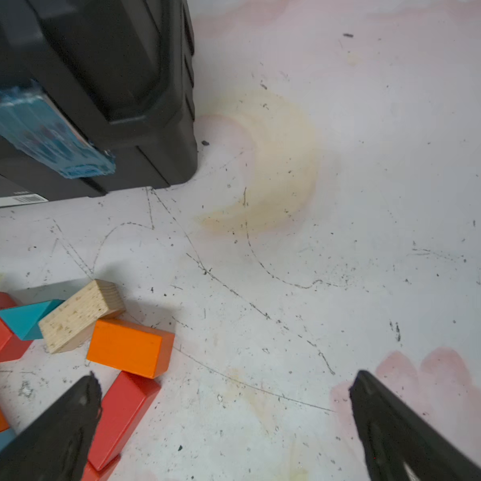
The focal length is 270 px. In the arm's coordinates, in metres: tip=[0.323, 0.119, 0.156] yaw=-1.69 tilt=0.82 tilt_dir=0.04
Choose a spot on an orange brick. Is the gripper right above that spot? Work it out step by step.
Orange brick: pixel (128, 346)
Spot straight below the gripper: (252, 362)
Gap right in the picture ≈ -0.095 m
Gap up in the picture ≈ 0.011 m
Picture right, in the arm's axes = (cos(yaw), sin(yaw)) = (cos(-1.69), sin(-1.69)) = (-0.119, -0.993)
Picture up, in the arm's axes = (-sin(yaw), cos(yaw)) = (0.993, -0.119)
Move = gap right × picture right + gap up × picture up = -0.095 × (-0.119, -0.993) + 0.011 × (0.993, -0.119) = (0.022, 0.093) m
Target = tip + move = (0.323, 0.119) + (0.022, 0.093) = (0.345, 0.212) m
Length of the move = √(0.022² + 0.093²) = 0.096 m
Lined up (within 0.02 m)? 0.096 ≥ 0.02, so no
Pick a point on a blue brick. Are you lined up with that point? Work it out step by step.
Blue brick: pixel (21, 318)
Spot straight below the gripper: (252, 362)
Gap right in the picture ≈ -0.195 m
Gap up in the picture ≈ 0.031 m
Picture right, in the arm's axes = (cos(yaw), sin(yaw)) = (cos(-1.69), sin(-1.69)) = (-0.119, -0.993)
Picture up, in the arm's axes = (-sin(yaw), cos(yaw)) = (0.993, -0.119)
Move = gap right × picture right + gap up × picture up = -0.195 × (-0.119, -0.993) + 0.031 × (0.993, -0.119) = (0.054, 0.190) m
Target = tip + move = (0.323, 0.119) + (0.054, 0.190) = (0.377, 0.309) m
Length of the move = √(0.054² + 0.190²) = 0.198 m
Lined up (within 0.02 m)? 0.198 ≥ 0.02, so no
